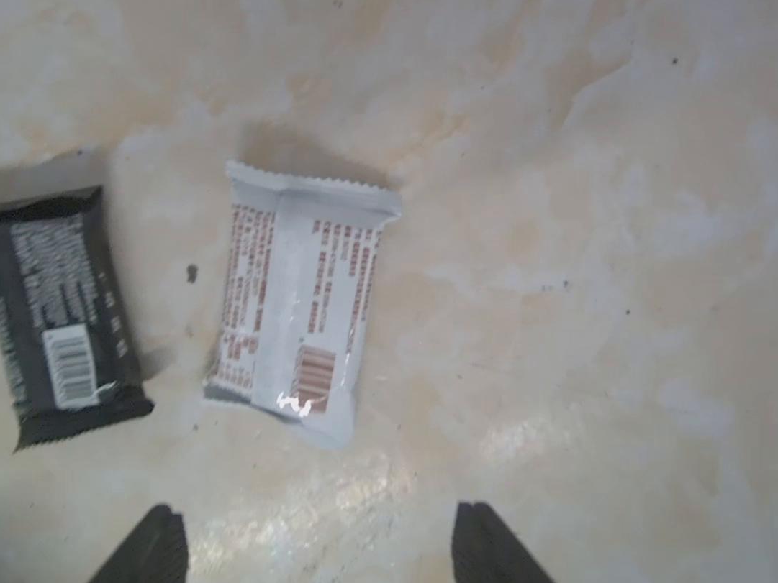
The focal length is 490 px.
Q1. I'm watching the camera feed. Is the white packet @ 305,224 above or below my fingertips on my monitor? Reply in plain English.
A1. The white packet @ 305,224 appears above the fingertips in the picture.

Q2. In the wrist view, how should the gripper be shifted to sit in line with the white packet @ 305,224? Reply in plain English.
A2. That's 0.3 inches left and 0.8 inches up.

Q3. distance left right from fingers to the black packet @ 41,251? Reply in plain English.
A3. 3.6 inches left, approximately.

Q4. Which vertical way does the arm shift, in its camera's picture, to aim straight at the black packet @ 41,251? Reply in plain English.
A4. Up in the wrist-cam view.

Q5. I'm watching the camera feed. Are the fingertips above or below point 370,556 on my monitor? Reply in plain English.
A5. The fingertips appear above point 370,556 in the camera image.

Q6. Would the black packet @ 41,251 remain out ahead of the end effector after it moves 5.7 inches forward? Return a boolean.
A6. False

